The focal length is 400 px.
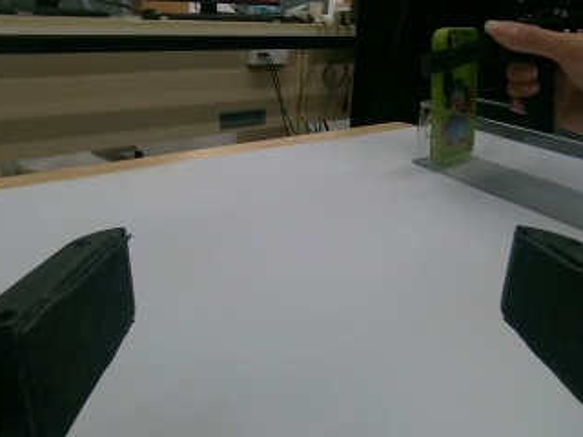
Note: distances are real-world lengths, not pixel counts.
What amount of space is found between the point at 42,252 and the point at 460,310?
292mm

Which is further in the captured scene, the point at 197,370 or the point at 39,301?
the point at 197,370

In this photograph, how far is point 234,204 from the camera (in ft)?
1.209

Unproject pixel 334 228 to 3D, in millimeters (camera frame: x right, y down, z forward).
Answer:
(36, 9, 338)

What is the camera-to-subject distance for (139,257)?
0.283 m

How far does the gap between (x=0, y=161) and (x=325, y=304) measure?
4.576 feet

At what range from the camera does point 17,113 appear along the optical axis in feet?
3.942

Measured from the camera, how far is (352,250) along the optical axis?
309 millimetres

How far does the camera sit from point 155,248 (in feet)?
0.970

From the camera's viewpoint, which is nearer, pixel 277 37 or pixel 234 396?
pixel 234 396

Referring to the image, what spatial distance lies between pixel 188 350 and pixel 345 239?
15.9 cm

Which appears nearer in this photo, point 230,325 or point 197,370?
point 197,370

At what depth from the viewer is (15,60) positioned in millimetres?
1140

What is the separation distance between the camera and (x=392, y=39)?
54.89 inches

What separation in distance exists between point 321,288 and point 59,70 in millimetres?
1316

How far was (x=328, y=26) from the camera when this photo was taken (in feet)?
5.391

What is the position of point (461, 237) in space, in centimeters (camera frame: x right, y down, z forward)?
(14.2, 1.6, 33.7)
